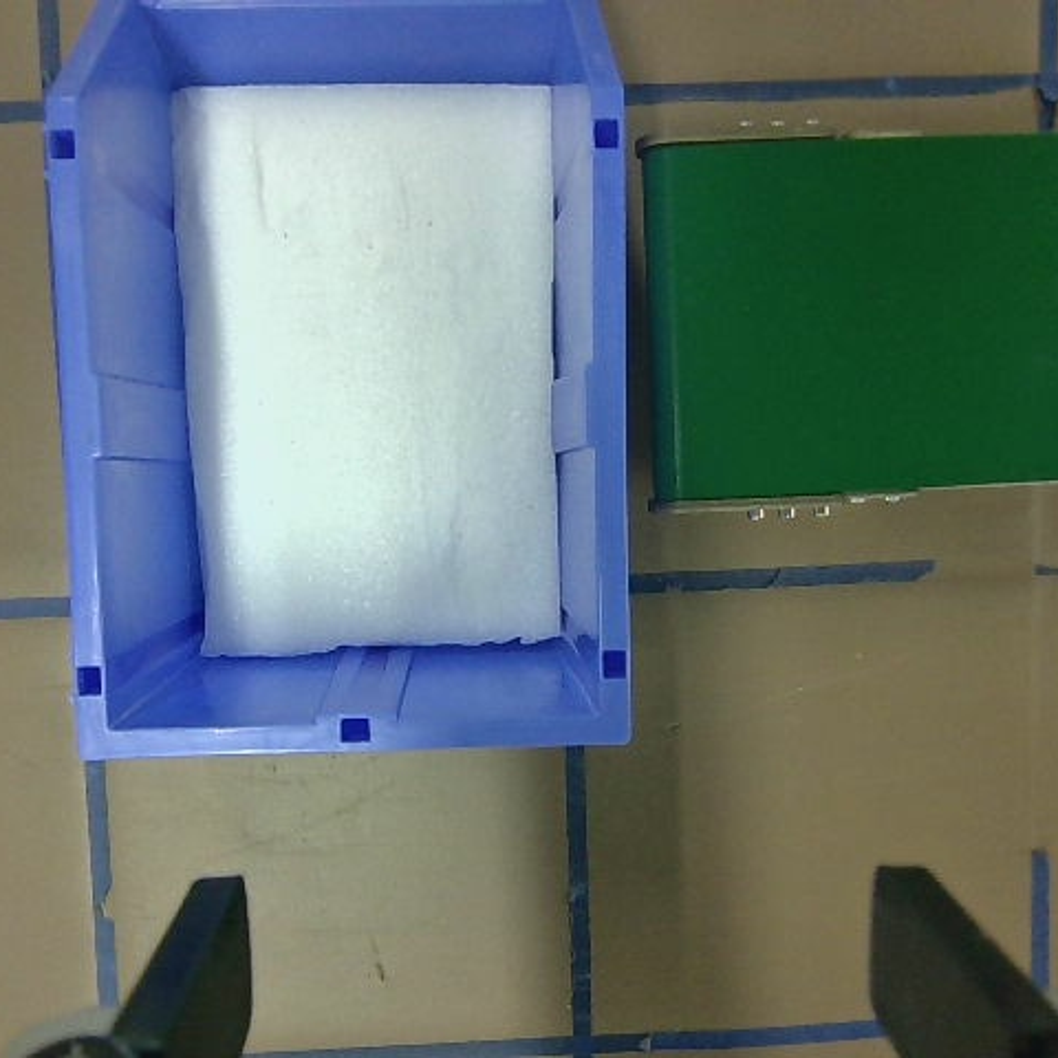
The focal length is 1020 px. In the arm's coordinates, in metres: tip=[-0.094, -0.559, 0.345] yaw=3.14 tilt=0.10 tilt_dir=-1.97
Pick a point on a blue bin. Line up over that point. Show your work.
Blue bin: pixel (150, 699)
Spot straight below the gripper: (480, 640)
Error right in the image ≈ -0.134 m
Error up in the image ≈ -0.011 m
Image right, in the arm's axes = (cos(yaw), sin(yaw)) = (cos(3.14), sin(3.14)) = (-1.000, 0.002)
Image up, in the arm's axes = (-sin(yaw), cos(yaw)) = (-0.002, -1.000)
Move = error right × image right + error up × image up = -0.134 × (-1.000, 0.002) + (-0.011) × (-0.002, -1.000) = (0.134, 0.011) m
Target = tip + move = (-0.094, -0.559) + (0.134, 0.011) = (0.040, -0.548) m
Length of the move = √(0.134² + 0.011²) = 0.134 m
Already lined up (within 0.02 m)? 0.134 ≥ 0.02, so no
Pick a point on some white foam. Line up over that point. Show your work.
White foam: pixel (366, 221)
Spot straight below the gripper: (480, 640)
Error right in the image ≈ -0.047 m
Error up in the image ≈ 0.194 m
Image right, in the arm's axes = (cos(yaw), sin(yaw)) = (cos(3.14), sin(3.14)) = (-1.000, 0.002)
Image up, in the arm's axes = (-sin(yaw), cos(yaw)) = (-0.002, -1.000)
Move = error right × image right + error up × image up = -0.047 × (-1.000, 0.002) + 0.194 × (-0.002, -1.000) = (0.047, -0.194) m
Target = tip + move = (-0.094, -0.559) + (0.047, -0.194) = (-0.047, -0.753) m
Length of the move = √(0.047² + (-0.194)²) = 0.200 m
Already lined up (within 0.02 m)? 0.200 ≥ 0.02, so no
